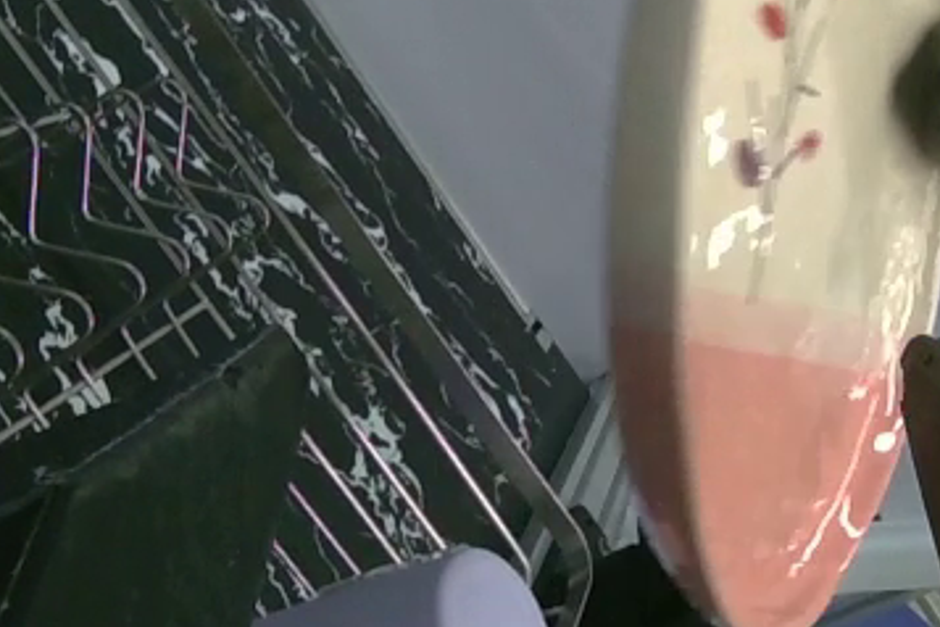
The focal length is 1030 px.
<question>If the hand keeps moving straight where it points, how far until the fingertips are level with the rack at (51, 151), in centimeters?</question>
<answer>25.9 centimeters</answer>
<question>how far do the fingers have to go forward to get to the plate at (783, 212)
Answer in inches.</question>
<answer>1.9 inches</answer>
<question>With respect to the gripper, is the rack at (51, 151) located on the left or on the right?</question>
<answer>left</answer>
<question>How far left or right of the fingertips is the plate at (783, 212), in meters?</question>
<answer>right by 0.033 meters</answer>
